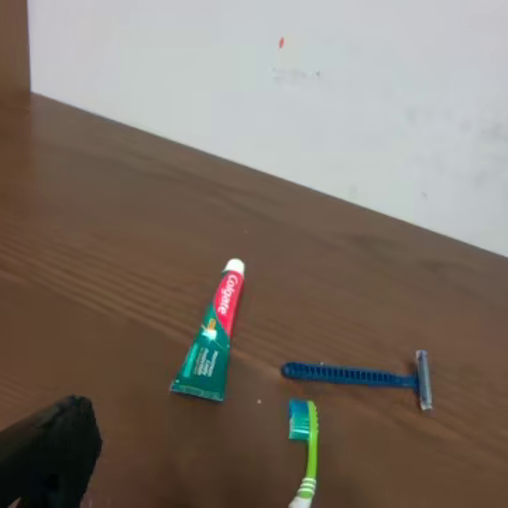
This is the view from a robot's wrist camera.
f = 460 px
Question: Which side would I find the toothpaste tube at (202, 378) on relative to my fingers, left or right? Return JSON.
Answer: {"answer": "left"}

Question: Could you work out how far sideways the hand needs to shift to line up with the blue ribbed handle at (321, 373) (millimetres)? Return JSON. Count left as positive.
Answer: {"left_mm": -13}

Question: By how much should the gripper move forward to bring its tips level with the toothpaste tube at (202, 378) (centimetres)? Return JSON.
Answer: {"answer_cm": 16.1}

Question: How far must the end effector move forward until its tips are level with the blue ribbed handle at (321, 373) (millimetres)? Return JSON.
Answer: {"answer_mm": 193}

